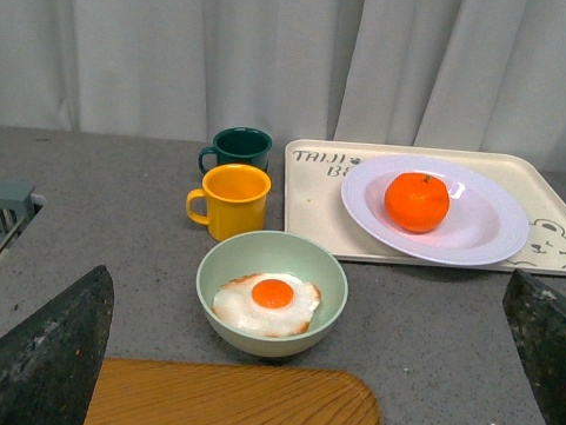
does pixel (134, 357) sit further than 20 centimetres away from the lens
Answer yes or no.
Yes
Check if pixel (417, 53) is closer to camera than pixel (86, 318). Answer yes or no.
No
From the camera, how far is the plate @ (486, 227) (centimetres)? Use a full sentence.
The distance between the camera and the plate @ (486, 227) comes out to 59.8 centimetres.
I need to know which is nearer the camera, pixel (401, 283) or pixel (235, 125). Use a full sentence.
When pixel (401, 283) and pixel (235, 125) are compared by distance to the camera, the closer is pixel (401, 283).
